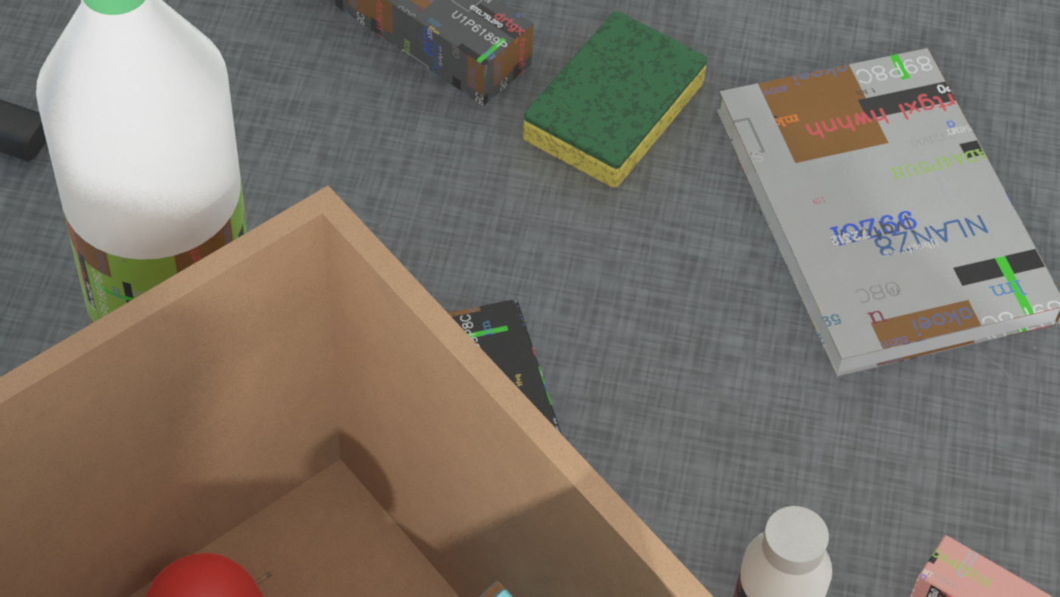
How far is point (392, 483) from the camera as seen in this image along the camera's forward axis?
106.7 cm

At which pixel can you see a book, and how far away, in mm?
[887, 211], 1210 mm

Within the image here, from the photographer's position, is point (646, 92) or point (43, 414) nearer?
point (43, 414)

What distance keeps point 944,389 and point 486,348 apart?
25.8 cm

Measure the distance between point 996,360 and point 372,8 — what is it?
43.3 centimetres

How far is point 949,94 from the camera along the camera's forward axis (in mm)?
1264

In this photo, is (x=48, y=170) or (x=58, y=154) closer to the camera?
(x=58, y=154)

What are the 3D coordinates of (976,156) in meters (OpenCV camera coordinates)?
(0.265, -0.084, 1.237)

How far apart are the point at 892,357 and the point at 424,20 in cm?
34.6

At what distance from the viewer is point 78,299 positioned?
1.18 m

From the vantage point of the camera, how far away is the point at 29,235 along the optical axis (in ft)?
3.94

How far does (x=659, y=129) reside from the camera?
4.100 feet

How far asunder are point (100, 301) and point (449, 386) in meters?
0.22

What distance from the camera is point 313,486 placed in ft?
3.64

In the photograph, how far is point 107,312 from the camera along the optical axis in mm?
1053

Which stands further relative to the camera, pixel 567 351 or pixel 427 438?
pixel 567 351

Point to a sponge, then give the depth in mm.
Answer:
(614,98), 1244 mm

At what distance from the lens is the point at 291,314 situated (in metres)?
0.98

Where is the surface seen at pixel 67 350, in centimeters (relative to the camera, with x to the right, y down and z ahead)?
(-19.9, 2.2, 89.4)
